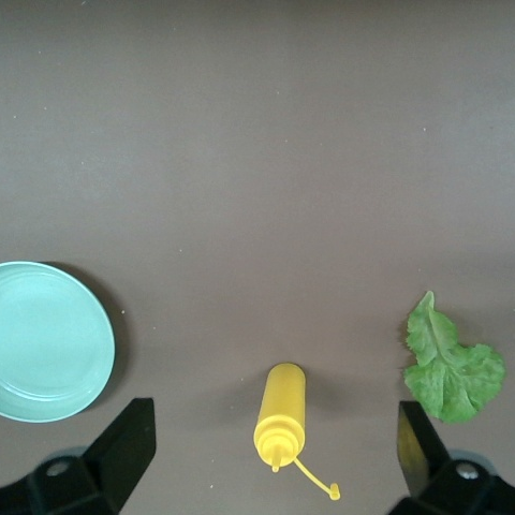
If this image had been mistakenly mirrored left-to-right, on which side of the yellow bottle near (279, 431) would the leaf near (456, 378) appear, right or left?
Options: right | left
left
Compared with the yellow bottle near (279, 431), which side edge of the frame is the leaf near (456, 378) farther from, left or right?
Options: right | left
left
